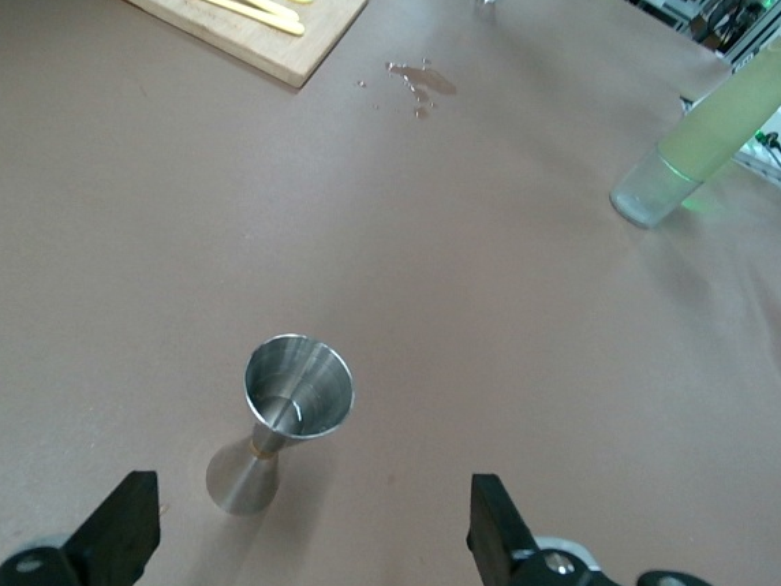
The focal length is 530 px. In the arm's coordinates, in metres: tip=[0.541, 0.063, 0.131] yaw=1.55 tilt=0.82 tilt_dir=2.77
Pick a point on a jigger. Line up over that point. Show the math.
Jigger: at (298, 380)
Spot straight below the gripper: (235, 568)
Gap right in the picture ≈ 0.005 m
Gap up in the picture ≈ 0.061 m
Picture right, in the arm's axes = (cos(yaw), sin(yaw)) = (cos(1.55), sin(1.55)) = (0.021, 1.000)
Picture up, in the arm's axes = (-sin(yaw), cos(yaw)) = (-1.000, 0.021)
Move = gap right × picture right + gap up × picture up = 0.005 × (0.021, 1.000) + 0.061 × (-1.000, 0.021) = (-0.061, 0.006) m
Goal = tip + move = (0.541, 0.063) + (-0.061, 0.006) = (0.480, 0.069) m
Length of the move = √((-0.061)² + 0.006²) = 0.061 m
Lined up before the move (within 0.02 m)? 0.061 ≥ 0.02, so no
